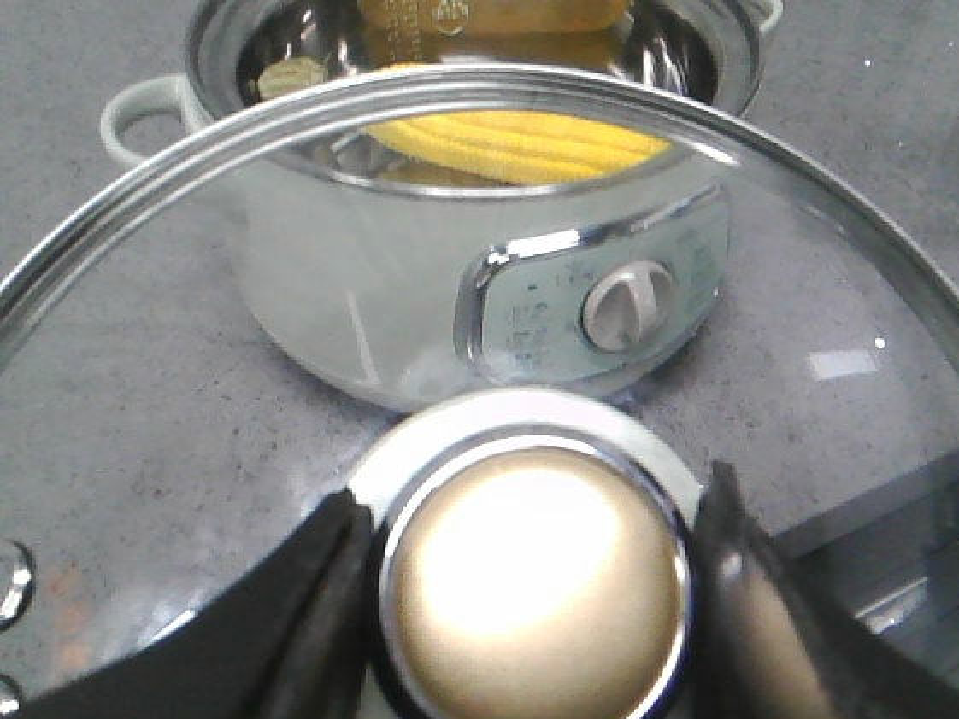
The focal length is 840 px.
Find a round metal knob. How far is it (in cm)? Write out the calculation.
Location: (628, 303)
Edge pixels: (591, 341), (665, 268)
Size in the image = sqrt((665 - 591)^2 + (341 - 268)^2) = 104 px
Actual size ≈ 4.1 cm
Depth = focal length * actual size / size in the image = 840 * 4.1 / 104 = 33.1 cm
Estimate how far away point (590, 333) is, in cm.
33.5
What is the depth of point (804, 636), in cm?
8.4
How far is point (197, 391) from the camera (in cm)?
40.0
